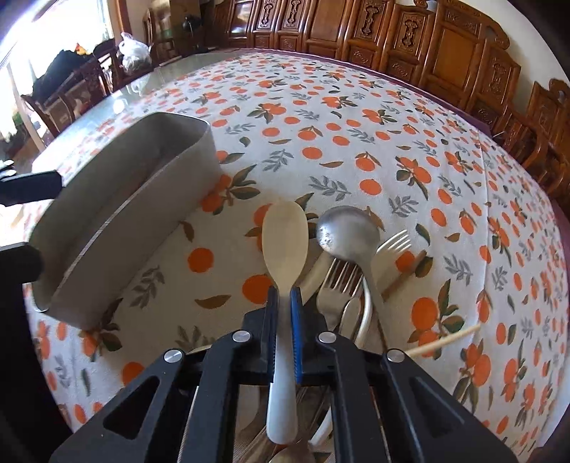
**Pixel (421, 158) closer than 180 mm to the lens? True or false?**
false

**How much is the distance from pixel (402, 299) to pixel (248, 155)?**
around 196 mm

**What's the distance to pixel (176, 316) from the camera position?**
around 132 mm

